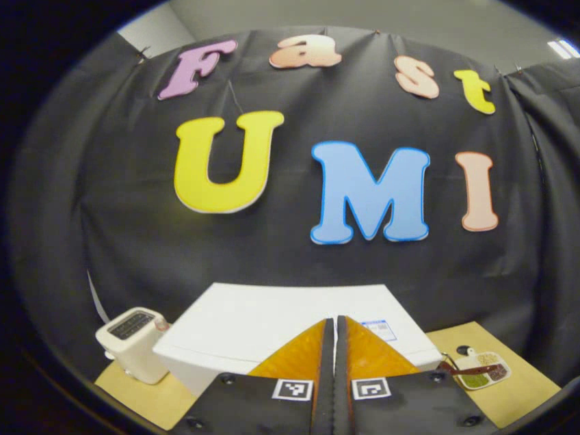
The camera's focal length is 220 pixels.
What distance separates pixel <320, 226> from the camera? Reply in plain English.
From the lens, pixel <320, 226> is about 59.4 cm away.
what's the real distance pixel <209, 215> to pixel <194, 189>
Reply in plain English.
The distance of pixel <209, 215> from pixel <194, 189> is about 9.9 cm.
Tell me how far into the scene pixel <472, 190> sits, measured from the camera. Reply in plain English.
The camera is separated from pixel <472, 190> by 53.3 cm.
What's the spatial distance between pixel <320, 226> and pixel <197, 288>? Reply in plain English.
Pixel <197, 288> lies at a distance from pixel <320, 226> of about 44.0 cm.
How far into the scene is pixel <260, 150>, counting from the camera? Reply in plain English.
From where the picture was taken, pixel <260, 150> is about 58.7 cm away.
